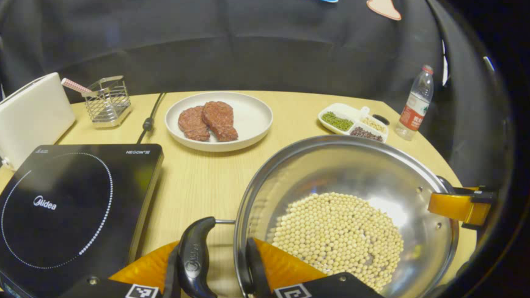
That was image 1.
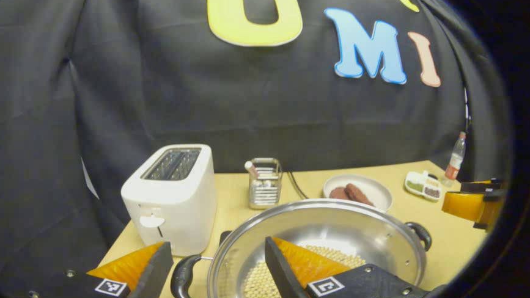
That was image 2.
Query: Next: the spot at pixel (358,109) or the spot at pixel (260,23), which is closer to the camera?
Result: Looks like the spot at pixel (260,23).
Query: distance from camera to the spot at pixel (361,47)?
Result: That's 56.7 cm.
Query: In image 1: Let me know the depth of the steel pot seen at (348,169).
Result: Around 25.5 cm.
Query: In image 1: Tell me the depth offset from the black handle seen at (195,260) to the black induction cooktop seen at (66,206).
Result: 2.1 cm.
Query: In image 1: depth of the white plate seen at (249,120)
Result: It's roughly 39.9 cm from the lens.
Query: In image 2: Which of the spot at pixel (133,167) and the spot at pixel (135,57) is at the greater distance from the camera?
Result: Probably the spot at pixel (133,167).
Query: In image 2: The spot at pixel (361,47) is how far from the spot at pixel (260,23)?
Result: Best guess: 37.9 cm.
